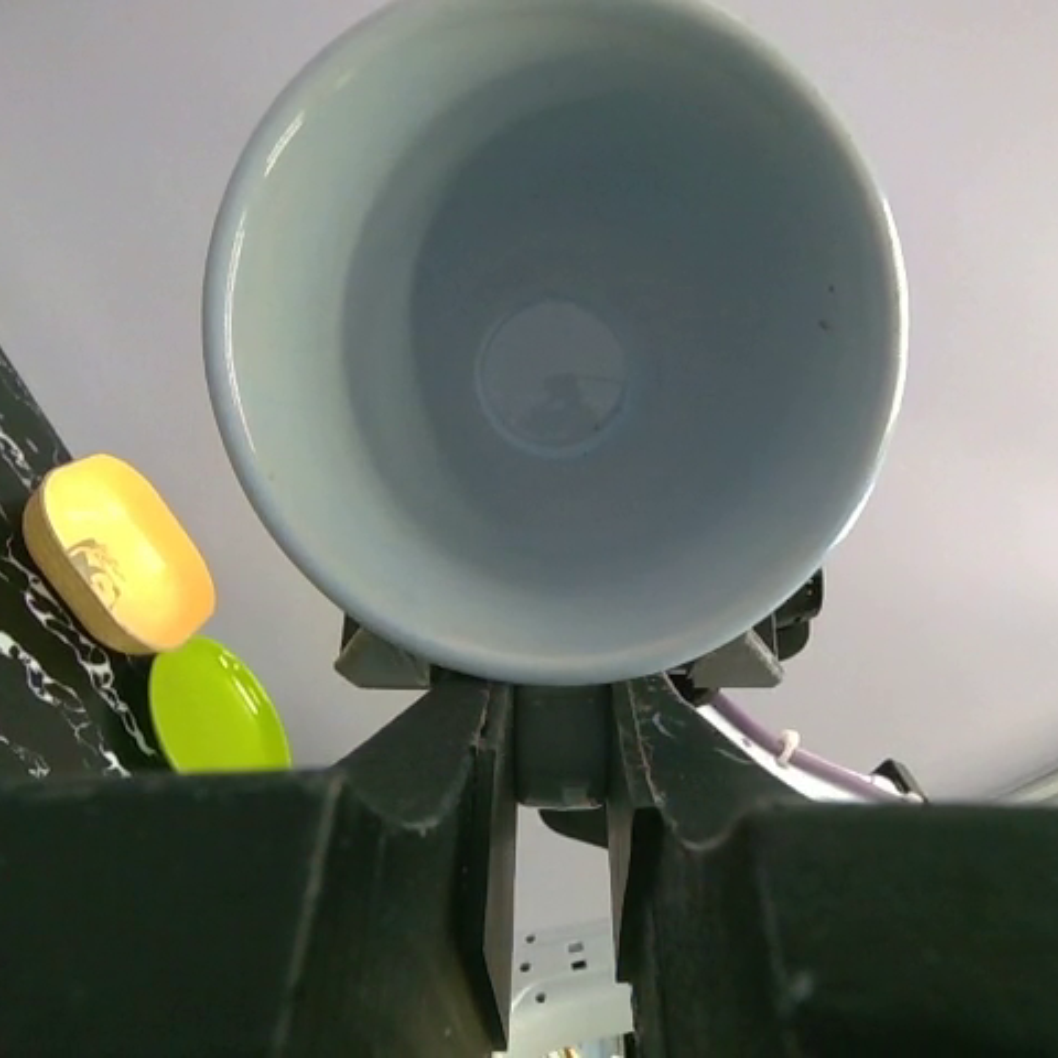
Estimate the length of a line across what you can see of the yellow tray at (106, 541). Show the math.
Physical span ≈ 14.3 cm
Edge pixels: (53, 470), (182, 643)
Apparent span = sqrt((182 - 53)^2 + (643 - 470)^2) = 216 px
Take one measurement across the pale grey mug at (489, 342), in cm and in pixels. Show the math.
Physical span ≈ 8.5 cm
Edge pixels: (206, 342), (902, 342)
Apparent span = 902 - 206 = 696 px
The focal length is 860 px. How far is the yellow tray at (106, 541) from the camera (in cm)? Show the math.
Depth = focal length * physical span / apparent span = 860 * 14.3 / 216 = 56.9 cm
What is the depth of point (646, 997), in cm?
8.5
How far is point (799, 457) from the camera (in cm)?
11.6
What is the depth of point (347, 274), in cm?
12.0
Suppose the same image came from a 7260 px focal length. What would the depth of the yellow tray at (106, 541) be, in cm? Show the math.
Depth = focal length * physical span / apparent span = 7260 * 14.3 / 216 = 480.6 cm
